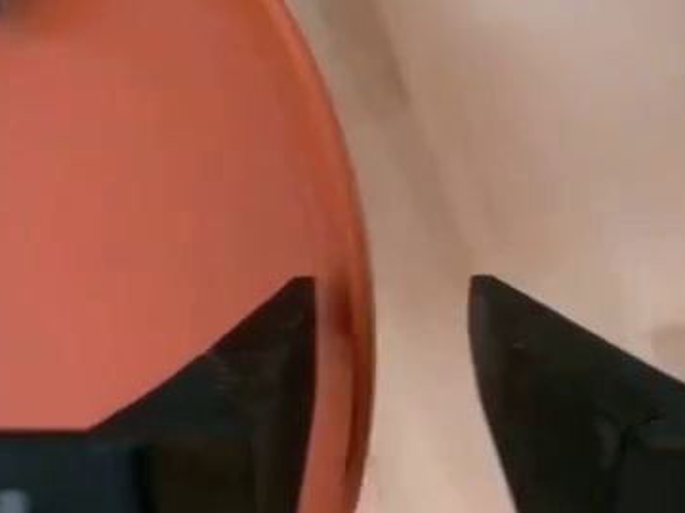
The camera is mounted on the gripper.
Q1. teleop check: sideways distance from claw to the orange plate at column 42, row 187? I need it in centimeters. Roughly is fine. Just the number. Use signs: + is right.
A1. -9

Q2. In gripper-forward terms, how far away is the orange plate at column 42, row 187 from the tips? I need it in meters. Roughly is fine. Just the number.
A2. 0.05

